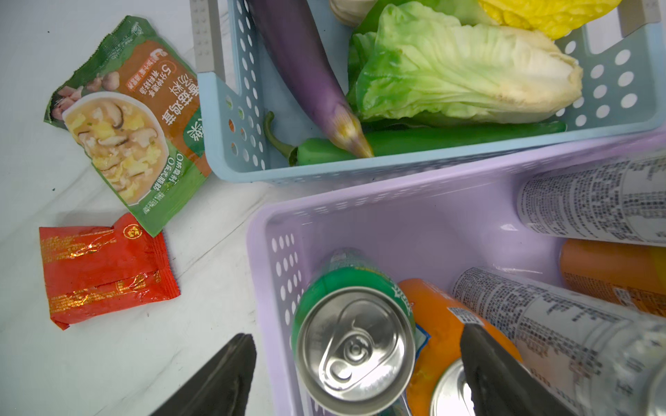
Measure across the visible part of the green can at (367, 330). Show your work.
Physical size ≈ 5.4 cm
Opposite edges: (292, 332), (414, 330)
Size in the image = √((414 - 292)² + (332 - 330)²) = 122 px
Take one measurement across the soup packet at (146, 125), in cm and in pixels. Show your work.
Physical size ≈ 14.3 cm
Opposite edges: (87, 61), (201, 184)
Size in the image = √((201 - 87)² + (184 - 61)²) = 168 px
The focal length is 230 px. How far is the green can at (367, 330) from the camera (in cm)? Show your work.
Depth = focal length × physical size / size in the image = 230 × 5.4 / 122 = 10.2 cm
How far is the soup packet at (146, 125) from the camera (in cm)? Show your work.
Depth = focal length × physical size / size in the image = 230 × 14.3 / 168 = 19.6 cm
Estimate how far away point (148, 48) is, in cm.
20.2
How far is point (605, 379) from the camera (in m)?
0.092
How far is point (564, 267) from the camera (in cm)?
21.5
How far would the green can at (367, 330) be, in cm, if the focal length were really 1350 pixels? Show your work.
Depth = focal length × physical size / size in the image = 1350 × 5.4 / 122 = 59.8 cm
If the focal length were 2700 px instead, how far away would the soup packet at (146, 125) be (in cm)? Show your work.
Depth = focal length × physical size / size in the image = 2700 × 14.3 / 168 = 229.8 cm
